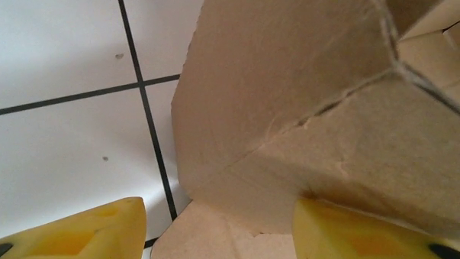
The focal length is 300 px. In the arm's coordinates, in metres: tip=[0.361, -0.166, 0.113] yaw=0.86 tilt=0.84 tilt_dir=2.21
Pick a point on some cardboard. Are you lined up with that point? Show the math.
Cardboard: pixel (204, 247)
Spot straight below the gripper: (178, 213)
Error right in the image ≈ 0.017 m
Error up in the image ≈ -0.020 m
Image right, in the arm's axes = (cos(yaw), sin(yaw)) = (cos(0.86), sin(0.86)) = (0.652, 0.758)
Image up, in the arm's axes = (-sin(yaw), cos(yaw)) = (-0.758, 0.652)
Move = error right × image right + error up × image up = 0.017 × (0.652, 0.758) + (-0.020) × (-0.758, 0.652) = (0.026, 0.000) m
Goal = tip + move = (0.361, -0.166) + (0.026, 0.000) = (0.387, -0.166) m
Length of the move = √(0.026² + 0.000²) = 0.026 m
Lined up (within 0.02 m)? 0.026 ≥ 0.02, so no
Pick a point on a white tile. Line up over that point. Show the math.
White tile: pixel (49, 35)
Spot straight below the gripper: (178, 213)
Error right in the image ≈ -0.094 m
Error up in the image ≈ 0.113 m
Image right, in the arm's axes = (cos(yaw), sin(yaw)) = (cos(0.86), sin(0.86)) = (0.652, 0.758)
Image up, in the arm's axes = (-sin(yaw), cos(yaw)) = (-0.758, 0.652)
Move = error right × image right + error up × image up = -0.094 × (0.652, 0.758) + 0.113 × (-0.758, 0.652) = (-0.147, 0.002) m
Goal = tip + move = (0.361, -0.166) + (-0.147, 0.002) = (0.214, -0.164) m
Length of the move = √((-0.147)² + 0.002²) = 0.147 m
Lined up to begin with (within 0.02 m)? 0.147 ≥ 0.02, so no
